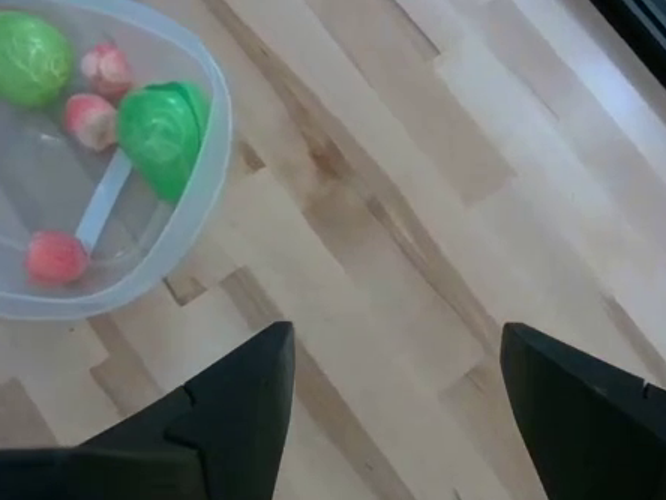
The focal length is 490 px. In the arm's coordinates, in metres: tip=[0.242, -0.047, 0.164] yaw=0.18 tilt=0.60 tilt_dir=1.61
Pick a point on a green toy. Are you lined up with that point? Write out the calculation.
Green toy: pixel (15, 51)
Going straight down, the gripper lands at: (353, 365)
Gap right in the image ~ -0.180 m
Gap up in the image ~ 0.155 m
Image right, in the arm's axes = (cos(yaw), sin(yaw)) = (cos(0.18), sin(0.18)) = (0.984, 0.179)
Image up, in the arm's axes = (-sin(yaw), cos(yaw)) = (-0.179, 0.984)
Move = gap right * image right + gap up * image up = -0.180 * (0.984, 0.179) + 0.155 * (-0.179, 0.984) = (-0.205, 0.120) m
Target = tip + move = (0.242, -0.047) + (-0.205, 0.120) = (0.037, 0.073) m
Length of the move = sqrt((-0.205)**2 + 0.120**2) = 0.238 m
Lined up (within 0.02 m)? 0.238 >= 0.02, so no
